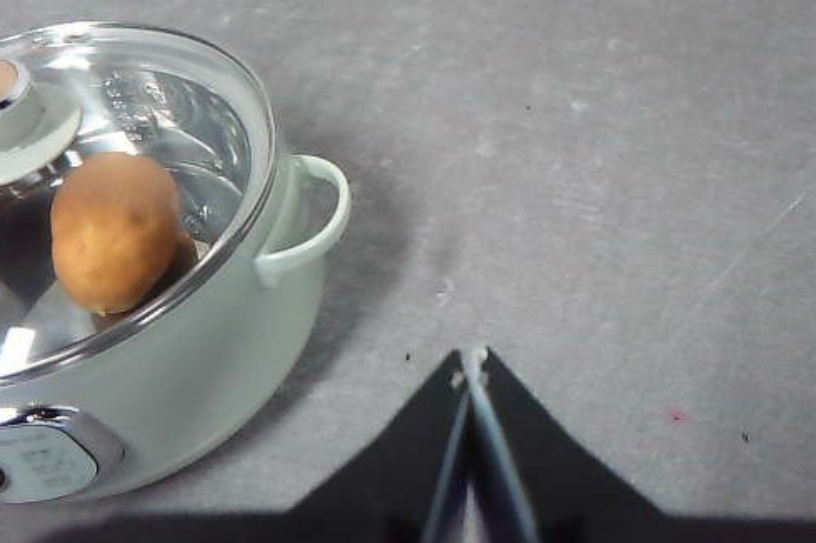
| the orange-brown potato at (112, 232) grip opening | 2.7 inches |
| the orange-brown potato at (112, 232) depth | 15.1 inches |
